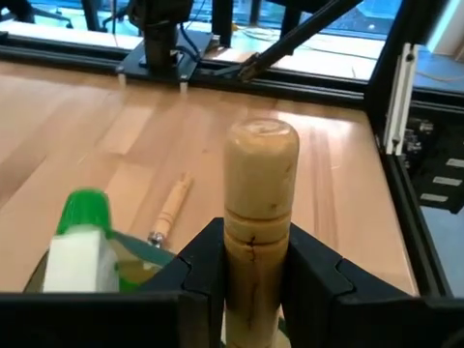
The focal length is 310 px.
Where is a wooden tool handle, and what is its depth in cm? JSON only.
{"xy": [262, 145], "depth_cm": 6.5}
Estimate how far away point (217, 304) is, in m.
0.061
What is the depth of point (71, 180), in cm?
36.3
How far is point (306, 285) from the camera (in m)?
0.069
